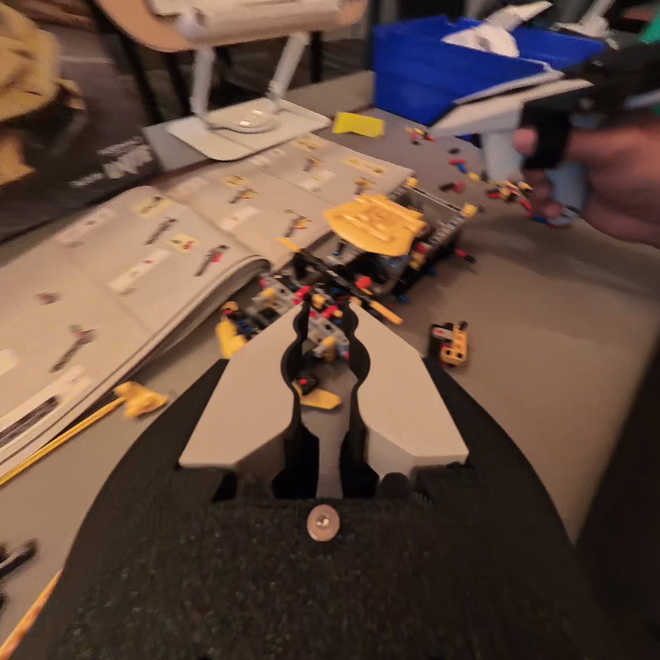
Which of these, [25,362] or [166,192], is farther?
[166,192]

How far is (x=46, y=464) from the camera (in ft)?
0.541

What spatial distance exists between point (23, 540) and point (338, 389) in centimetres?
18.6

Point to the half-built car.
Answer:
(371, 257)

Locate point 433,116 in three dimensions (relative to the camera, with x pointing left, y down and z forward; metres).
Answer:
(-0.171, -0.354, 0.458)

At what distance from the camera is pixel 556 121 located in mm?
197

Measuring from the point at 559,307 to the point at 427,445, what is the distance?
0.849ft

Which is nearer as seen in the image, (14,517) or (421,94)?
(14,517)

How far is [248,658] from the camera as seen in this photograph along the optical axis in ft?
0.120

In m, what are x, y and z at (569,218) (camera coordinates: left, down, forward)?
(-0.229, -0.107, 0.265)

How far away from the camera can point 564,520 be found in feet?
0.508

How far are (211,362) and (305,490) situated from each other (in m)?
0.111

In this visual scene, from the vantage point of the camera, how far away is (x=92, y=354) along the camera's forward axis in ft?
0.656

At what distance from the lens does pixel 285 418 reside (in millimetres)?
74

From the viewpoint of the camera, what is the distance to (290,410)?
2.98 inches

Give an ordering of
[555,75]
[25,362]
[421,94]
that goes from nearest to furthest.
[25,362], [555,75], [421,94]

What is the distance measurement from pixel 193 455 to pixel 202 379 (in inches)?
1.04

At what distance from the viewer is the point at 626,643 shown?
0.377ft
